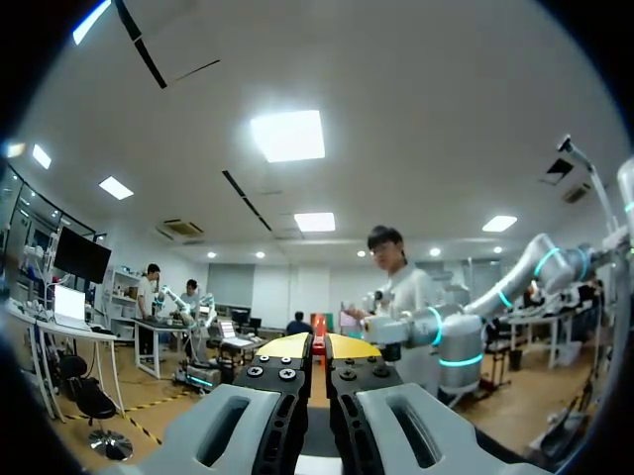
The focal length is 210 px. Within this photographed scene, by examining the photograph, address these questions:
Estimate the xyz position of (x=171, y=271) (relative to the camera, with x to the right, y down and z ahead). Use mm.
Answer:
(-3917, 710, 4444)

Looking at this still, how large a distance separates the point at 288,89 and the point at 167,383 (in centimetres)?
347.7

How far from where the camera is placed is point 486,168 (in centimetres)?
188.4

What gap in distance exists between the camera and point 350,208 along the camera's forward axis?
3.031 metres

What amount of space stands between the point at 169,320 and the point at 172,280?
2312 mm

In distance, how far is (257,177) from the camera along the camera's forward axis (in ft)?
7.574

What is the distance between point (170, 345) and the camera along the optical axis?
3.732m

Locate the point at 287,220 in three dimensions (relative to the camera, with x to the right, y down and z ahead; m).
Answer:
(-0.560, -0.401, 3.414)

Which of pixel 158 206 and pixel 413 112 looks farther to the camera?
pixel 158 206

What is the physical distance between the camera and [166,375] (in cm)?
194.3

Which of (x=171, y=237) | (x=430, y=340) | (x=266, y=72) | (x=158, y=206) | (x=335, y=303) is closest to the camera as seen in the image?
(x=430, y=340)

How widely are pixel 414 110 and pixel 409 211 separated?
1.916 meters

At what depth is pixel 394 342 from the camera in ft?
1.320

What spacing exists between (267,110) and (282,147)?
44.0 centimetres

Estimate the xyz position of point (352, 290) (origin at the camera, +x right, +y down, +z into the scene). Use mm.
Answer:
(761, 1155, 5156)

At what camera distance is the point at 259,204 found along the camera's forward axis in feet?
9.555

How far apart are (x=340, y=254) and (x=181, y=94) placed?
4.261 metres

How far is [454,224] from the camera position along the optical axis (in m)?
3.435

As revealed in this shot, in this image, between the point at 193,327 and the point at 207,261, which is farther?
the point at 207,261

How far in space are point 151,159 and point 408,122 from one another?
2.797 meters

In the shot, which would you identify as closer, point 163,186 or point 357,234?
point 163,186

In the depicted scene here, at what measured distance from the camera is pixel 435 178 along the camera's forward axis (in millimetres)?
2244

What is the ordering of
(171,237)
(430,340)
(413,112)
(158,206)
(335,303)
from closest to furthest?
(430,340) → (413,112) → (158,206) → (171,237) → (335,303)
